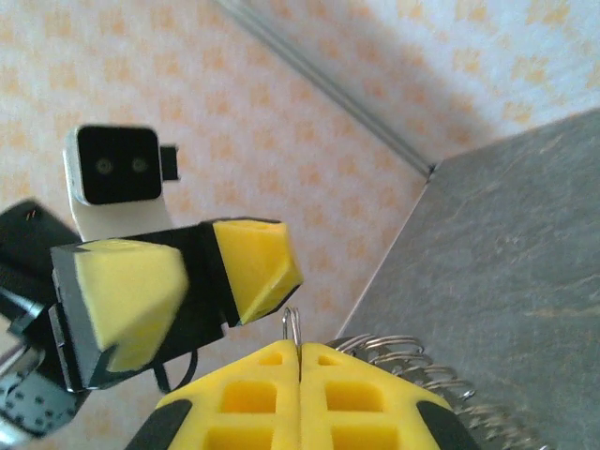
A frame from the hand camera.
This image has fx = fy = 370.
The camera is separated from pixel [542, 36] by 473 mm.
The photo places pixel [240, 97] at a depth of 780 mm.
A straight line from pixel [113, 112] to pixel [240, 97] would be 251 mm long.
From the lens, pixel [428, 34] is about 574 mm away.
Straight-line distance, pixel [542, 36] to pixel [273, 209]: 538 mm.
